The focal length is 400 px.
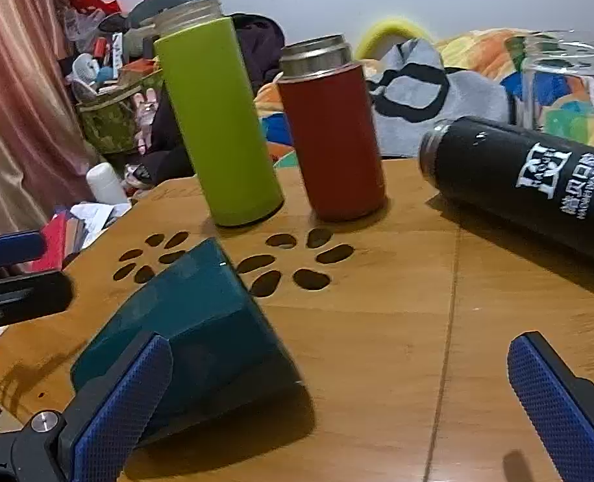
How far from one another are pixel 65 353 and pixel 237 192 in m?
0.181

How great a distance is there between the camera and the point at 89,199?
1.879m

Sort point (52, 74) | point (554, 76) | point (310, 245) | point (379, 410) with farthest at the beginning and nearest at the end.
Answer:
point (52, 74)
point (310, 245)
point (554, 76)
point (379, 410)

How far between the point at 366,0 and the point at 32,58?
162.8 cm

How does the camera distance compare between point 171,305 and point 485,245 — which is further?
point 485,245

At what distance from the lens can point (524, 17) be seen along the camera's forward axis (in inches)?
51.32

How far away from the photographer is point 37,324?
0.283 metres

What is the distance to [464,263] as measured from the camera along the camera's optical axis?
0.220m

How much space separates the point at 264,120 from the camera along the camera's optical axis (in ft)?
2.672

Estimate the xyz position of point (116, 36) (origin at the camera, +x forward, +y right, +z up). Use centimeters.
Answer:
(172.8, -95.8, 103.1)

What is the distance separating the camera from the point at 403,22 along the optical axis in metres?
1.513

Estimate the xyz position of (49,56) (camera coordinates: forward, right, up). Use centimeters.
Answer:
(164.0, -132.0, 93.2)

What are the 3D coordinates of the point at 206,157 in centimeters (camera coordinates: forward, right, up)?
(30.3, -7.2, 6.4)

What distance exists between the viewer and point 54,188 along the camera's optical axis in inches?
66.81

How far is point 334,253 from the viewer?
0.264 meters

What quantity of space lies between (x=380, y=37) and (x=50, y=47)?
169.7 centimetres

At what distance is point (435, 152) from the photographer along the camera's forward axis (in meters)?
0.249

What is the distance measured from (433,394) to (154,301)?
0.122 m

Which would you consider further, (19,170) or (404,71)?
(19,170)

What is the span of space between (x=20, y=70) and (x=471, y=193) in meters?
2.040

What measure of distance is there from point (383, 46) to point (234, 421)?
176.8 cm

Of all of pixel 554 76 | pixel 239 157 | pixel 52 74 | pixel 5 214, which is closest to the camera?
pixel 554 76

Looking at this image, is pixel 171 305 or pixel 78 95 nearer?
pixel 171 305
